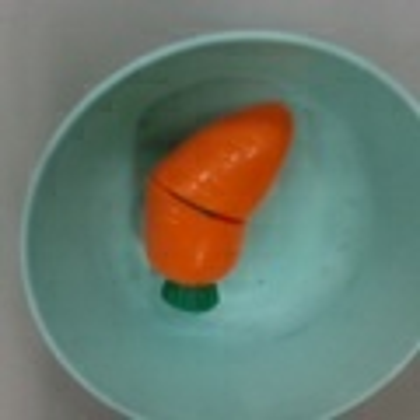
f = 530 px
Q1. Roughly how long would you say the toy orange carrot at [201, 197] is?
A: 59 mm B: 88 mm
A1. A: 59 mm

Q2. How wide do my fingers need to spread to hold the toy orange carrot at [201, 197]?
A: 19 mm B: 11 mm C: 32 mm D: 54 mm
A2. C: 32 mm

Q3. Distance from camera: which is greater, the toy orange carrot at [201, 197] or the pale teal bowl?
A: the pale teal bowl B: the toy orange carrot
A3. A: the pale teal bowl

